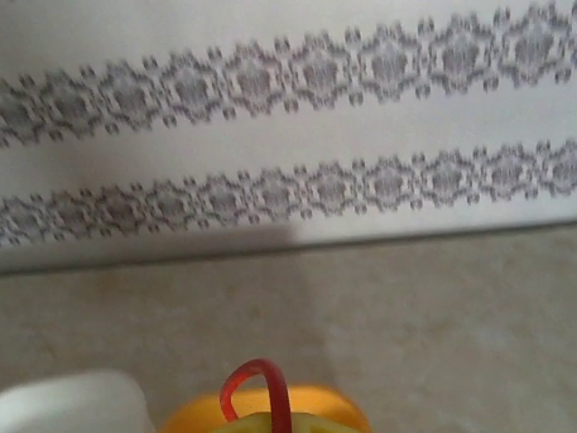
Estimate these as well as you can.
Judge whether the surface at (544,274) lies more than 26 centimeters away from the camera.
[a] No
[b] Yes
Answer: [b] Yes
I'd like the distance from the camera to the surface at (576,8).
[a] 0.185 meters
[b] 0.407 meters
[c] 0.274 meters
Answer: [b] 0.407 meters
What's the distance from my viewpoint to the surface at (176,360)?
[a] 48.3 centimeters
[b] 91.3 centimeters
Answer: [a] 48.3 centimeters
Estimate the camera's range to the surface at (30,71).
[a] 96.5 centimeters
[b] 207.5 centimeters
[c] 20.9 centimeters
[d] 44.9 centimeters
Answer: [d] 44.9 centimeters
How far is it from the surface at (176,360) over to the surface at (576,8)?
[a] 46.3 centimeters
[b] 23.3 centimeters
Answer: [a] 46.3 centimeters
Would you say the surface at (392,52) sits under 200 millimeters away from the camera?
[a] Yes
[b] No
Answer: [b] No
